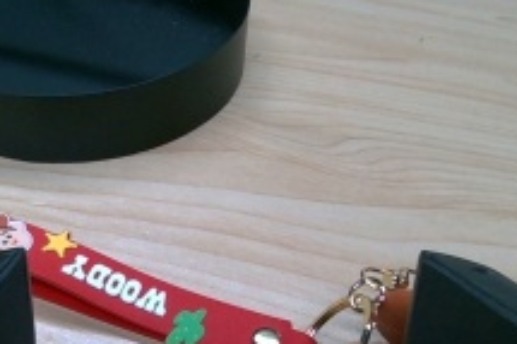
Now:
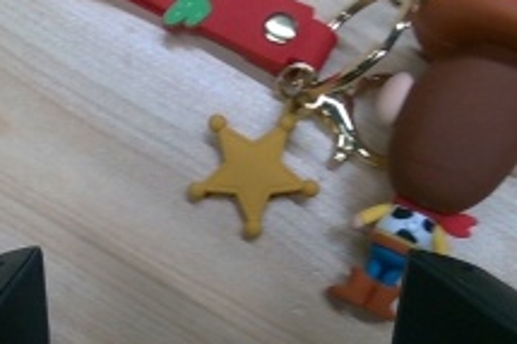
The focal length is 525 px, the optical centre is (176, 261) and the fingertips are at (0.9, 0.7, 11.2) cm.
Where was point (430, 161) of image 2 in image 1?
out of view
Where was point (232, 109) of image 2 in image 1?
out of view
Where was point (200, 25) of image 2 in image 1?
out of view
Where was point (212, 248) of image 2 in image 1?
out of view
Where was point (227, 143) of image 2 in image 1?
out of view
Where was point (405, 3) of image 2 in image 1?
[366, 309]
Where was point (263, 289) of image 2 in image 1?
out of view
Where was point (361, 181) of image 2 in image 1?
out of view
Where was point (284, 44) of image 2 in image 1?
out of view
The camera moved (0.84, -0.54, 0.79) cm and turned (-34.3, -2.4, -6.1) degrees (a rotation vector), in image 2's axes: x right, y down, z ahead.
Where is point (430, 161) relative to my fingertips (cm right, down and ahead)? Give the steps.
In image 1: out of view, so can't triangulate
Depth by eye ≈ 10.6 cm
Right of the camera = (x - centre x) × depth / focal length = (430 - 176) × 10.6 / 525 = 5.1 cm
Down from the camera = (y - centre y) × depth / focal length = (161 - 261) × 10.6 / 525 = -2.0 cm
From the fingertips = (right, down, depth) - fingertips = (5.1, -2.0, 10.6) - (0.9, 0.7, 11.2) = (4.2, -2.7, -0.6) cm
Between the fingers? no
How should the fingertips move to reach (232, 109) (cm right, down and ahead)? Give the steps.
In image 1: out of view, so can't triangulate
Depth by eye ≈ 12.8 cm
Right of the camera = (x - centre x) × depth / focal length = (232 - 176) × 12.8 / 525 = 1.4 cm
Down from the camera = (y - centre y) × depth / focal length = (109 - 261) × 12.8 / 525 = -3.7 cm
From the fingertips = (right, down, depth) - fingertips = (1.4, -3.7, 12.8) - (0.9, 0.7, 11.2) = (0.5, -4.4, 1.6) cm
Between the fingers? no
